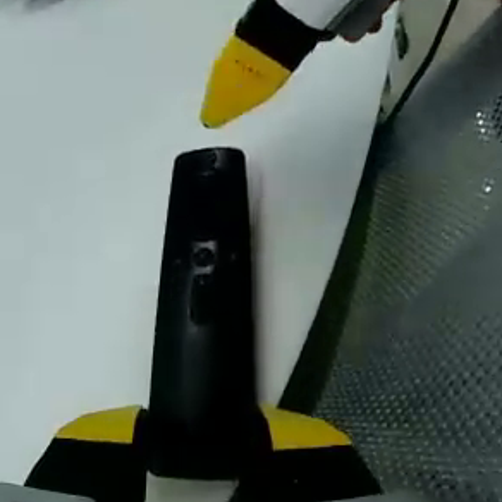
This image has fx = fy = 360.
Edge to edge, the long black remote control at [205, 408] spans 3.4 cm.
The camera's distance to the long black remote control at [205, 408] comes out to 10.4 cm.
